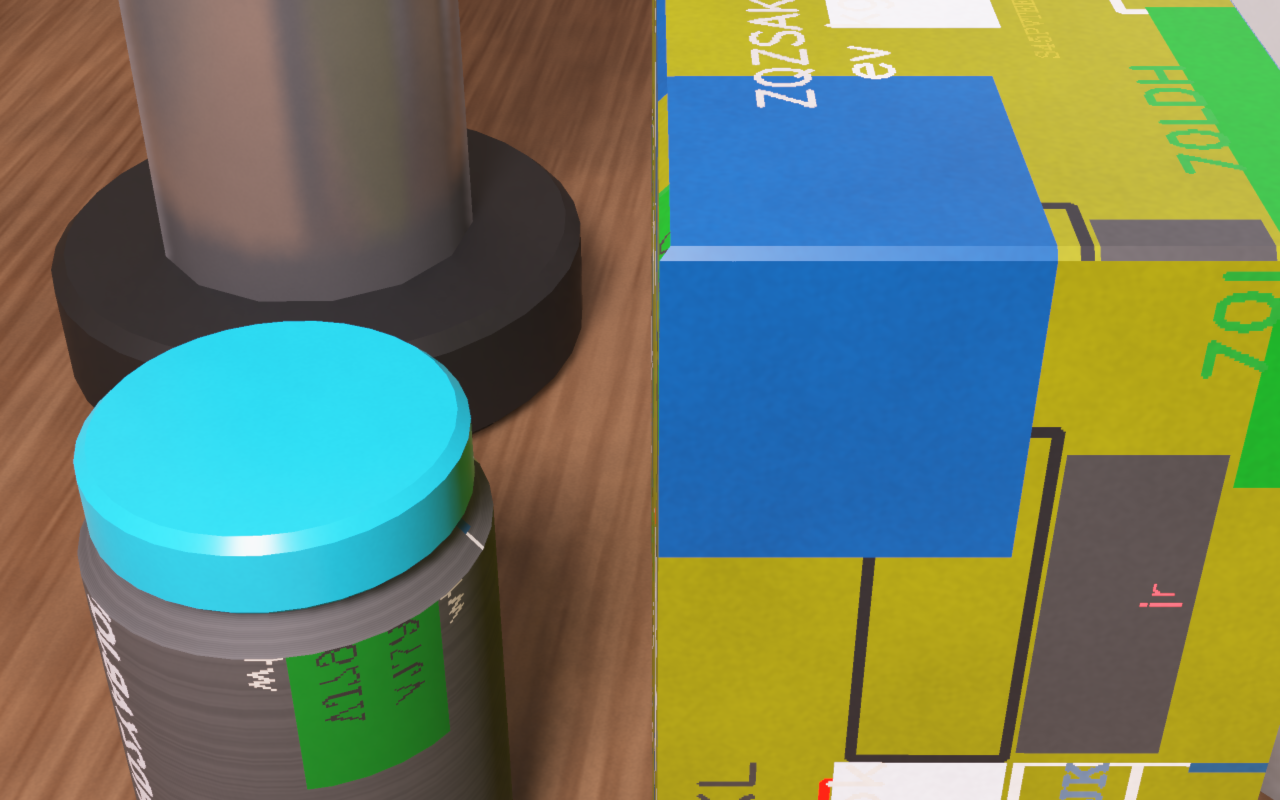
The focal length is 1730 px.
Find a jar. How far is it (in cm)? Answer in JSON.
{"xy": [295, 571], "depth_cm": 25.5}
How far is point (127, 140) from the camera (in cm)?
59.6
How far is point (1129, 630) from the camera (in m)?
0.146
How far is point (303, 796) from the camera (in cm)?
27.7
